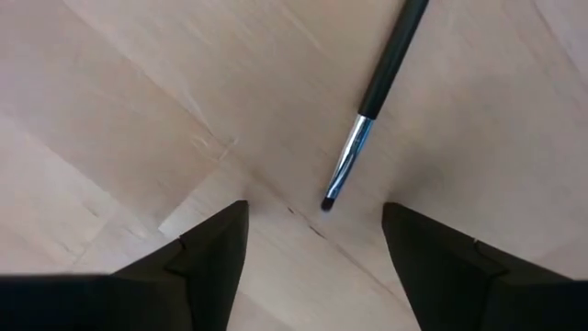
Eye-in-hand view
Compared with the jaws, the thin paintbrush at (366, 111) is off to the right.
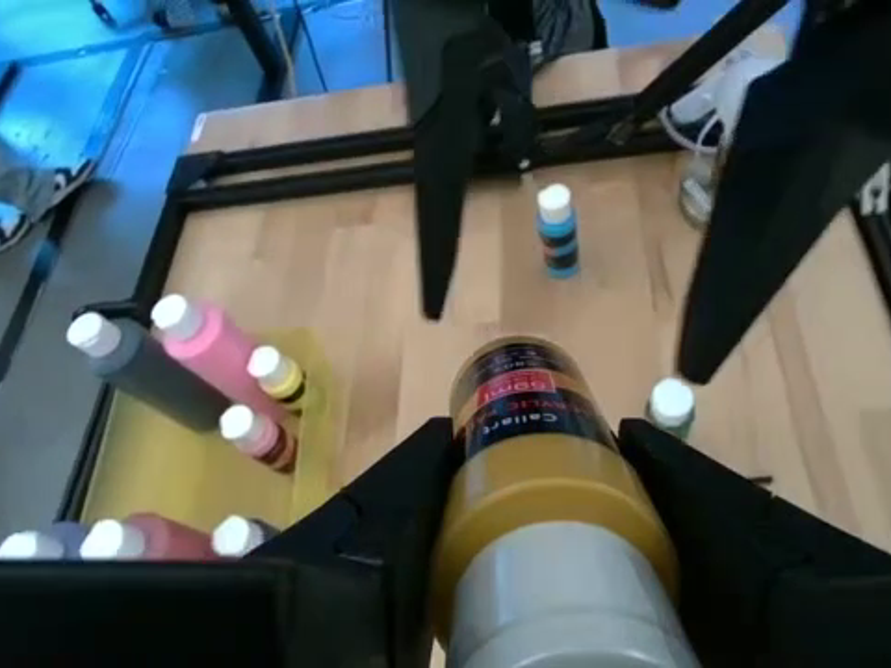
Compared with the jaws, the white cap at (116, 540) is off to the left.
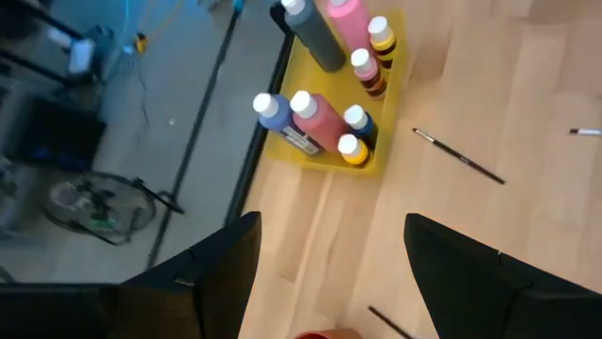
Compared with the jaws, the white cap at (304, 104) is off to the left.
